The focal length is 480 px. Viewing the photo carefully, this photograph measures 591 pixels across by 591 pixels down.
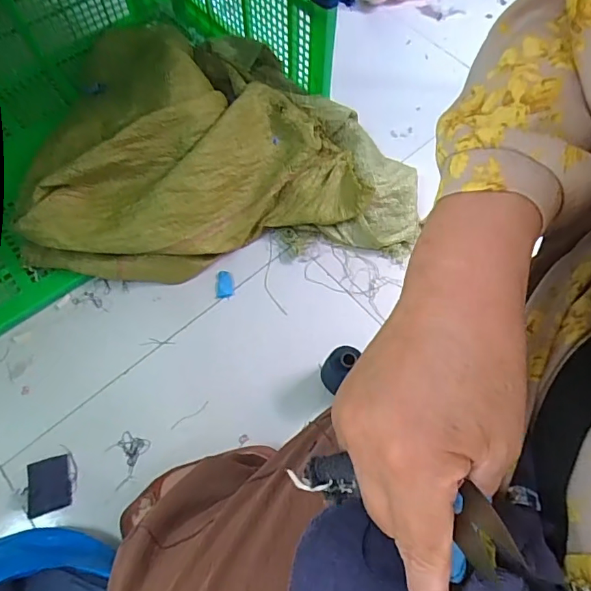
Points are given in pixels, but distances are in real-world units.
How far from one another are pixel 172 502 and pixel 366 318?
21.71 inches

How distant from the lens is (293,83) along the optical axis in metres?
0.97

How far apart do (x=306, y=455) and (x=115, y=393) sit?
0.57 meters

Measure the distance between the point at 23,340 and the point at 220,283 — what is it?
0.35 metres

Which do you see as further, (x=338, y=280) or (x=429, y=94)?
(x=429, y=94)

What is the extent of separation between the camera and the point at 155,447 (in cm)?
75.3

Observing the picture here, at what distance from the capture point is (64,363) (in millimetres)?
811

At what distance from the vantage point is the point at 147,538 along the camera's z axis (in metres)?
0.31

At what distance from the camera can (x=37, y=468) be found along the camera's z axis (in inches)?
29.10

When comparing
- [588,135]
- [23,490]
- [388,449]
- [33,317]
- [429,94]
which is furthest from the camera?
[429,94]

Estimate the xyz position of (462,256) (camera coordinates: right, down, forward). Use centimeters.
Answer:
(7.3, -1.7, 21.1)

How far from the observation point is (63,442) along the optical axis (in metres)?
0.75

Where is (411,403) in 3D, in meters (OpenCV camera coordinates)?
(0.044, 0.041, 0.182)

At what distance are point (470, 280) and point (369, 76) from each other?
1039 millimetres

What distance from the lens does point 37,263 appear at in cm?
84.0

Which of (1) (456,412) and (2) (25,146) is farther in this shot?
(2) (25,146)

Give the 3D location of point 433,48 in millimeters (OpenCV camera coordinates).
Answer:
(334, -599, 1164)

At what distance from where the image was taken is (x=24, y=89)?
1.03 m

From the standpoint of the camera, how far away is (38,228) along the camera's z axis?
791 millimetres

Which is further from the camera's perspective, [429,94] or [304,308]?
[429,94]

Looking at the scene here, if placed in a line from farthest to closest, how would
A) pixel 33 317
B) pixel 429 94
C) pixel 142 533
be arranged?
pixel 429 94 → pixel 33 317 → pixel 142 533

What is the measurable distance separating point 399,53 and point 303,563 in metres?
1.18

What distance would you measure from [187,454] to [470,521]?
63.1cm
